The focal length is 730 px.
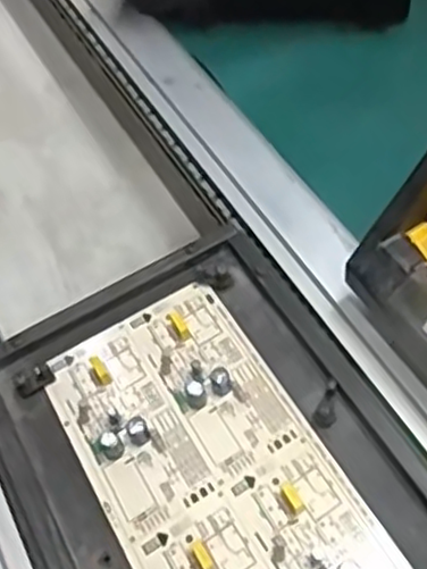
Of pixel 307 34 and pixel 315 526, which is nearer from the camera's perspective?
pixel 315 526

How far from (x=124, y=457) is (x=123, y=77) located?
303 millimetres

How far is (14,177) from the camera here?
64.6 cm

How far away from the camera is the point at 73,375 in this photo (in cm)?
40.1

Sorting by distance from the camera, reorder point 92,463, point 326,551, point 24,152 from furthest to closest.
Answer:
point 24,152, point 92,463, point 326,551

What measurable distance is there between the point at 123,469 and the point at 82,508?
0.083 ft

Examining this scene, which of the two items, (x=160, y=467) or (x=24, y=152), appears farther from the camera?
(x=24, y=152)

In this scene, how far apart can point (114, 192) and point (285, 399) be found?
11.65 inches

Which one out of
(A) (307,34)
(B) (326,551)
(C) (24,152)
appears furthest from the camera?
(C) (24,152)

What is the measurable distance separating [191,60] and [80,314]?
221 millimetres

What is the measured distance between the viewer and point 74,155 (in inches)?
25.87

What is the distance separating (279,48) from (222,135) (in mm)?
101

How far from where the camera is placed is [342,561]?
1.105ft

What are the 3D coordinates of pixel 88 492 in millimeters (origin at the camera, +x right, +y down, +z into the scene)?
(-60, 100, 369)

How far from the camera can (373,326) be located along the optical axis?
1.290 ft

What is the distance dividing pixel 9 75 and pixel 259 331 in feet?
1.57

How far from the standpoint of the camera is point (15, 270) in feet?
1.90

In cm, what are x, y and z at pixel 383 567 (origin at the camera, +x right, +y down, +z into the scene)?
(7.6, 12.5, 33.3)

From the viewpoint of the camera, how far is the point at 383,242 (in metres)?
0.36

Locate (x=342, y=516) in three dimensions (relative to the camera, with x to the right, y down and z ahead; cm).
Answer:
(6.0, 10.7, 34.8)

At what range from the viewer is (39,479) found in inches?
14.78

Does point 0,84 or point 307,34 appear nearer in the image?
point 307,34

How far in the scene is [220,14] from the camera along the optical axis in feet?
1.92
